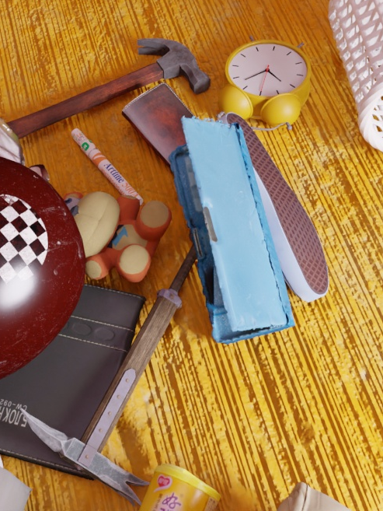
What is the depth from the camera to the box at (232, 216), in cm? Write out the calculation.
Opposite edges: (199, 119), (254, 337)
Physical size across the line of sight ≈ 23.8 cm
Size in the image = √((254 − 199)² + (337 − 119)²) = 225 px
Focal length ≈ 710 px
Depth = focal length × physical size / size in the image = 710 × 23.8 / 225 = 75.1 cm
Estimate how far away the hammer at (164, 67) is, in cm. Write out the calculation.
Opposite edges: (6, 124), (206, 74)
Physical size across the line of sight ≈ 28.0 cm
Size in the image = √((206 − 6)² + (124 − 74)²) = 206 px
Depth = focal length × physical size / size in the image = 710 × 28.0 / 206 = 96.5 cm
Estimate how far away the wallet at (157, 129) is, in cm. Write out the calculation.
Opposite edges: (140, 94), (184, 144)
Physical size across the line of sight ≈ 8.5 cm
Size in the image = √((184 − 140)² + (144 − 94)²) = 67 px
Depth = focal length × physical size / size in the image = 710 × 8.5 / 67 = 90.1 cm
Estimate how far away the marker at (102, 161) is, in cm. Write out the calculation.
Opposite edges: (74, 128), (140, 203)
Physical size across the line of sight ≈ 13.0 cm
Size in the image = √((140 − 74)² + (203 − 128)²) = 100 px
Depth = focal length × physical size / size in the image = 710 × 13.0 / 100 = 92.3 cm
